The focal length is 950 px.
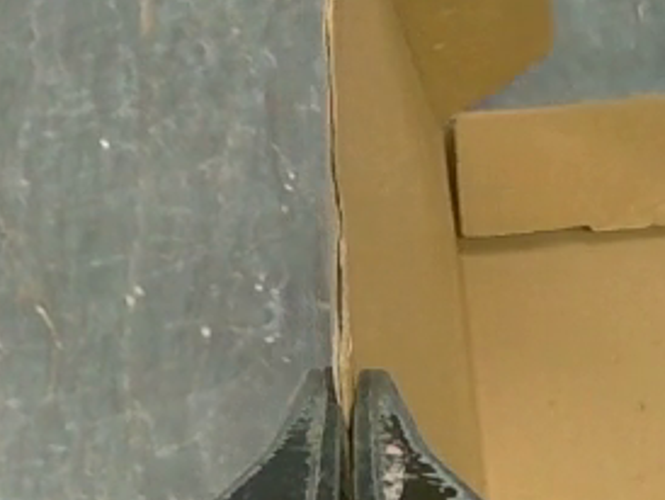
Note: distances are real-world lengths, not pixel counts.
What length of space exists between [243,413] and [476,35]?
24.4 centimetres

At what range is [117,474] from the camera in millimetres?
503

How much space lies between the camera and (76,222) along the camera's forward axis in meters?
0.58

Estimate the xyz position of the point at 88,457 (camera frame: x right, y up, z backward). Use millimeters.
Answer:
(-132, -112, -512)

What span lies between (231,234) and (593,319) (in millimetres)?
210

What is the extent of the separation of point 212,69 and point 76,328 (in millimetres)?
178

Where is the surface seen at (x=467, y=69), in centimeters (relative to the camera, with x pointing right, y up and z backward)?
(5.0, 6.7, -35.5)

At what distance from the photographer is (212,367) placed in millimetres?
510

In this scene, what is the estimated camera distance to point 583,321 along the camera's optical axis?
0.43 meters

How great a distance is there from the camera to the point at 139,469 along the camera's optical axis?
500 mm

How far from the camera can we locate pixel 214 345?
0.51m

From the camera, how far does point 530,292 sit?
44.2 centimetres

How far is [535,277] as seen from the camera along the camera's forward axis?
0.44 meters

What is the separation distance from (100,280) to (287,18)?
19.5 cm

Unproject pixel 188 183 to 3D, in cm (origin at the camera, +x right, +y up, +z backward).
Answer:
(-8.5, 3.9, -56.2)

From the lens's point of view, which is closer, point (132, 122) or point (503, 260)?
point (503, 260)

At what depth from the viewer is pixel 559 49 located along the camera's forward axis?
0.52 m

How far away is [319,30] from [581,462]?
0.997 ft

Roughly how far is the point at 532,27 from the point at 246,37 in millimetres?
277
